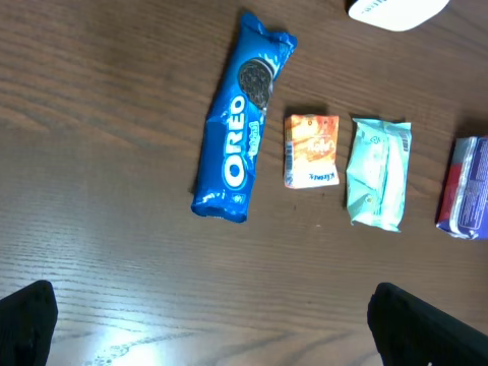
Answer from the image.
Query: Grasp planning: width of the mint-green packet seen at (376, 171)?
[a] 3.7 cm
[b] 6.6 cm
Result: [b] 6.6 cm
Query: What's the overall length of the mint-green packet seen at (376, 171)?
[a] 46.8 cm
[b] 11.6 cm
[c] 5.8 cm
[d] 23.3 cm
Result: [b] 11.6 cm
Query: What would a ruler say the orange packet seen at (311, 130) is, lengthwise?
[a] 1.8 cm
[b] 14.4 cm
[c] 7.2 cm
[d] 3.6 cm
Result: [c] 7.2 cm
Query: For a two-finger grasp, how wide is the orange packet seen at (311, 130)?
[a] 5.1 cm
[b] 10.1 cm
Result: [a] 5.1 cm
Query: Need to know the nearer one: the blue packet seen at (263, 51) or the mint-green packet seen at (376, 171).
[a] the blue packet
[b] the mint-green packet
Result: [a] the blue packet
